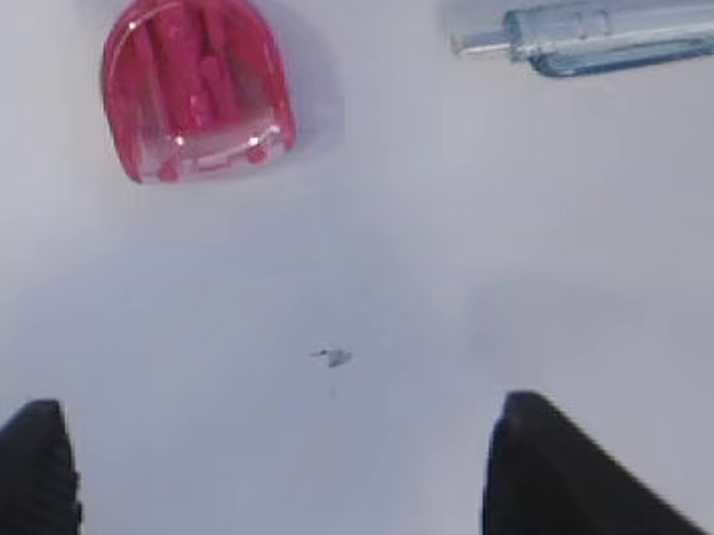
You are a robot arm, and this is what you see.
Input: Tell me the distance between the camera and pixel x=487, y=148.
A) 4.3 inches
B) 8.7 inches
Output: B
Input: closest to cam between pixel x=339, y=499 and pixel x=382, y=130?
A) pixel x=339, y=499
B) pixel x=382, y=130
Output: B
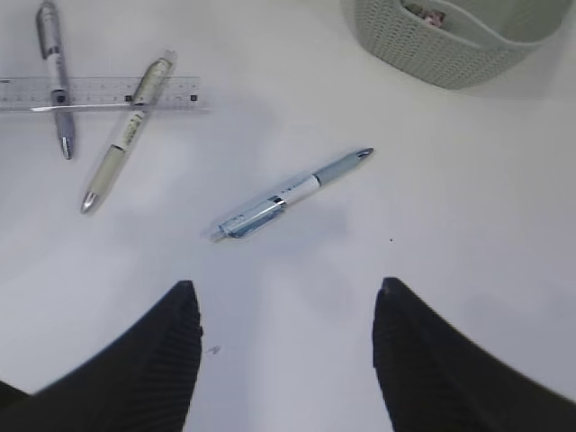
Input: Tell me the distance between the camera and pixel x=80, y=217.
A) 12.9 inches
B) 21.6 inches
Output: A
